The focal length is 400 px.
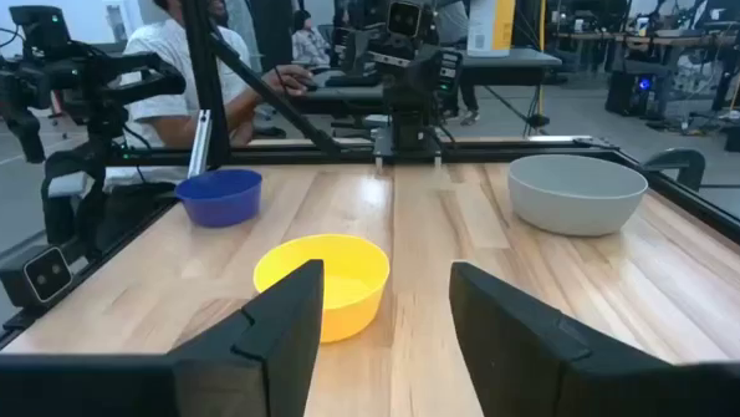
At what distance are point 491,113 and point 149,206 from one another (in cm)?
400.6

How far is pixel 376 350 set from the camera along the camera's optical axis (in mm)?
328

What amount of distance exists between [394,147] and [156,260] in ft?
1.471

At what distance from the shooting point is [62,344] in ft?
1.096

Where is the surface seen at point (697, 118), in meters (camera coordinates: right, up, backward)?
(3.141, 0.862, -3.934)

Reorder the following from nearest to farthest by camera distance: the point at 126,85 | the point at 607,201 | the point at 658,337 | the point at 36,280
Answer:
the point at 658,337, the point at 36,280, the point at 607,201, the point at 126,85

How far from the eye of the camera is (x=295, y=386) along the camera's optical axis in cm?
7.5

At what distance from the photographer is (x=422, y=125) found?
29.04 inches

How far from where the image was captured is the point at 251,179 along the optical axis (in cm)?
58.1

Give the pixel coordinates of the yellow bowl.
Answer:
(323, 283)

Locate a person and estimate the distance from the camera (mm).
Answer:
(166, 86), 777 mm

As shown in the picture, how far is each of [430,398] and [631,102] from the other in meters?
5.032

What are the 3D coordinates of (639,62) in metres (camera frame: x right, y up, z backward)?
(2.777, 1.500, -4.197)

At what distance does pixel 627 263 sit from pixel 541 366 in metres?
0.449

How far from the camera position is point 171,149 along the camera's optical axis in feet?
2.560

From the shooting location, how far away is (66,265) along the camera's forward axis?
39.4cm

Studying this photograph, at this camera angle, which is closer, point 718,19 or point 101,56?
point 101,56

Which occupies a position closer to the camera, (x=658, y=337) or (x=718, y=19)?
(x=658, y=337)

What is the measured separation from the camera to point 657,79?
161.36 inches
